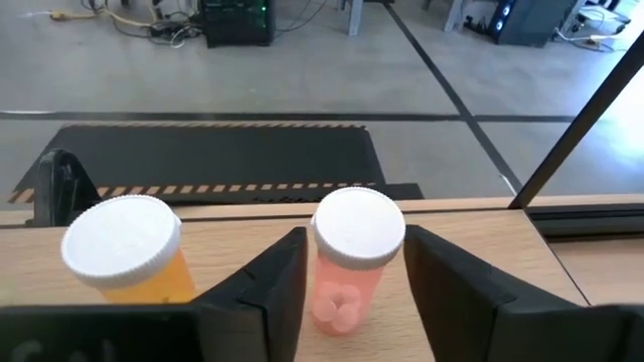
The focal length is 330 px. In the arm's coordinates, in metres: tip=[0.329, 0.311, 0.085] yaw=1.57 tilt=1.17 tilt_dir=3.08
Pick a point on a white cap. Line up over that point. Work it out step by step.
White cap: pixel (119, 246)
Where the gripper would land: (355, 240)
Offset right in the picture ~ -0.064 m
Offset up in the picture ~ -0.018 m
Picture right, in the arm's axes = (cos(yaw), sin(yaw)) = (cos(1.57), sin(1.57)) = (0.001, 1.000)
Picture up, in the arm's axes = (-sin(yaw), cos(yaw)) = (-1.000, 0.001)
Move = offset right * picture right + offset up * picture up = -0.064 * (0.001, 1.000) + (-0.018) * (-1.000, 0.001) = (0.018, -0.064) m
Goal = tip + move = (0.329, 0.311) + (0.018, -0.064) = (0.347, 0.247) m
Distance to move = sqrt(0.018**2 + (-0.064)**2) = 0.066 m
Already lined up (within 0.02 m)? 0.066 >= 0.02, so no
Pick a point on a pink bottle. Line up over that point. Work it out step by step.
Pink bottle: pixel (358, 220)
Where the gripper would land: (355, 240)
Offset right in the picture ~ -0.002 m
Offset up in the picture ~ -0.003 m
Picture right, in the arm's axes = (cos(yaw), sin(yaw)) = (cos(1.57), sin(1.57)) = (0.001, 1.000)
Picture up, in the arm's axes = (-sin(yaw), cos(yaw)) = (-1.000, 0.001)
Move = offset right * picture right + offset up * picture up = -0.002 * (0.001, 1.000) + (-0.003) * (-1.000, 0.001) = (0.003, -0.002) m
Goal = tip + move = (0.329, 0.311) + (0.003, -0.002) = (0.332, 0.309) m
Distance to move = sqrt(0.003**2 + (-0.002)**2) = 0.004 m
Already lined up (within 0.02 m)? 0.004 < 0.02, so yes
